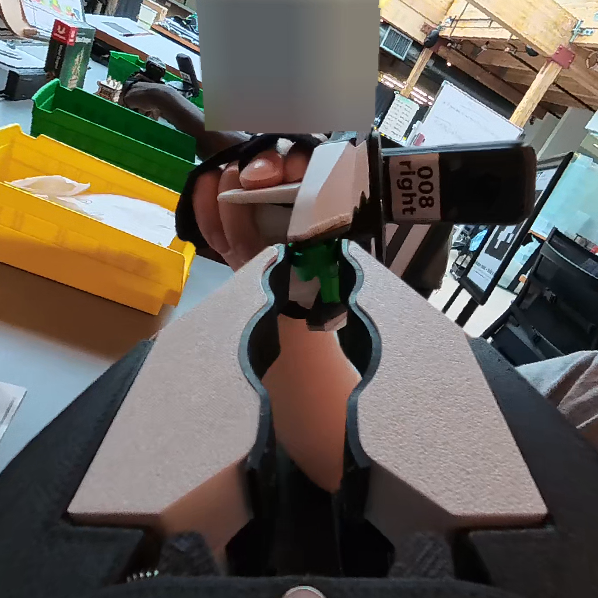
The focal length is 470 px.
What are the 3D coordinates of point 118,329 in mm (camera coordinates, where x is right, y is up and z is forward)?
(-213, -34, 569)

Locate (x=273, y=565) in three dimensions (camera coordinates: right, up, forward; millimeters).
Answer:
(-19, -209, 376)

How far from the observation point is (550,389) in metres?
0.404

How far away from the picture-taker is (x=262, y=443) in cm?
7.5

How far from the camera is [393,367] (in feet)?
0.287

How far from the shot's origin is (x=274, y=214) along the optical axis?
23.0 cm

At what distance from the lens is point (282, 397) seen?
400 millimetres

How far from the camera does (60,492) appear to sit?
6.9 cm

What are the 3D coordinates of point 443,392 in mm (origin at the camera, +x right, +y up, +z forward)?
(26, -16, 82)

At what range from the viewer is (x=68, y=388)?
1.512ft

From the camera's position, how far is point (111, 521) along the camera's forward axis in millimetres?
66

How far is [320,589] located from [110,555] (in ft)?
0.091

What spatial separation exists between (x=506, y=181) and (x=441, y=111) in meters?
3.584

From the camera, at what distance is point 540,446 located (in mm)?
72
